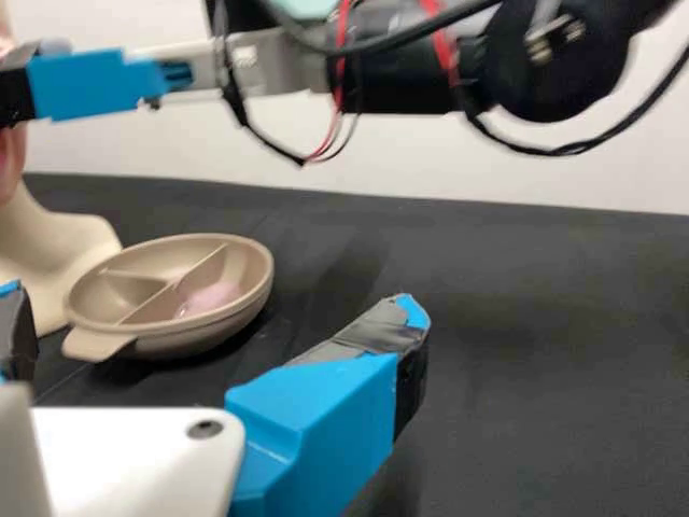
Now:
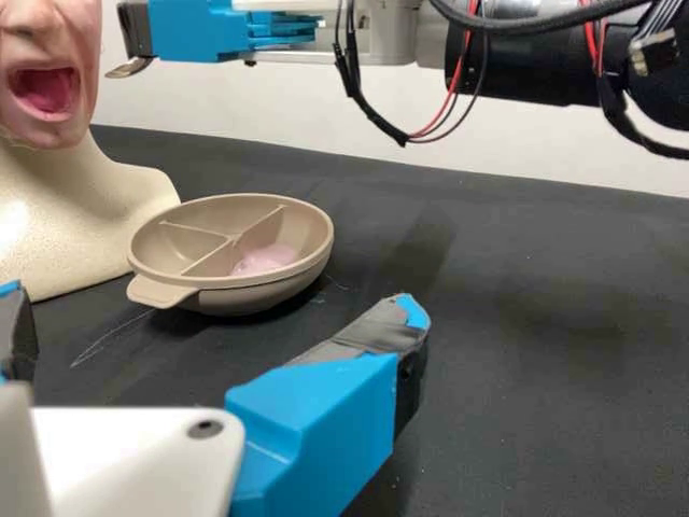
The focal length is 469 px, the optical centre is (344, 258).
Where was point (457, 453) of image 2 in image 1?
[394, 470]
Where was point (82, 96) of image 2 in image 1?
[9, 155]
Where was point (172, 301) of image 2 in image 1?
[111, 351]
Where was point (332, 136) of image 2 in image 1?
[271, 171]
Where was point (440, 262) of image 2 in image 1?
[377, 287]
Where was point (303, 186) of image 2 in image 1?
[245, 223]
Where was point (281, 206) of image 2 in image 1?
[224, 244]
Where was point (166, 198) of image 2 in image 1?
[106, 246]
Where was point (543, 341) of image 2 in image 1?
[471, 355]
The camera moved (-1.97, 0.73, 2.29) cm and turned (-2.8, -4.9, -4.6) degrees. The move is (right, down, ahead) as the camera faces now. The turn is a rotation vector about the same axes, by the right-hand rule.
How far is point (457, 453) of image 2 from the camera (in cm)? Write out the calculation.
In image 1: (394, 470)
Lens distortion: small
With the camera's turn undone = (394, 470) rotated by (2.8, 4.9, 4.6) degrees = (417, 450)
Disparity in x = 417 - 457 = -40 px
Pixels from centre = 417 - 344 = 73 px
Depth = (focal length · move right - pixels from centre · move ahead) / disparity = (469 · (-1.97) - 73 · 2.29) / (-40) = (-923.93 - 167.17) / (-40) = -1091.1 / (-40) = 27.3 cm
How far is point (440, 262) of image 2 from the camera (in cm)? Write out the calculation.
In image 1: (377, 287)
Lens distortion: small
With the camera's turn undone = (377, 287) rotated by (2.8, 4.9, 4.6) degrees = (416, 268)
Disparity in x = 416 - 440 = -24 px
Pixels from centre = 416 - 344 = 72 px
Depth = (focal length · move right - pixels from centre · move ahead) / disparity = (469 · (-1.97) - 72 · 2.29) / (-24) = (-923.93 - 164.88) / (-24) = -1088.81 / (-24) = 45.4 cm
